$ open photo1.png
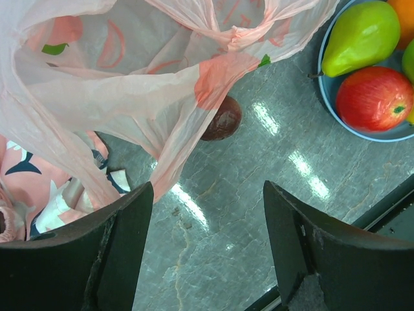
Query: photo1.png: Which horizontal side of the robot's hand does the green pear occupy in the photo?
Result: Right.
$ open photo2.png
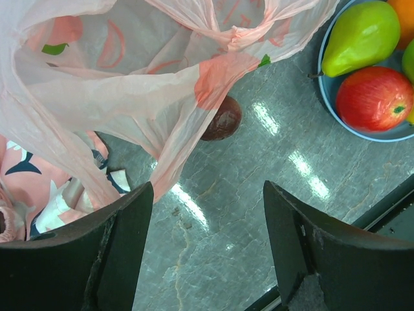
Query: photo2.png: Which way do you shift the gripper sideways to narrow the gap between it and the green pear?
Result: Right.
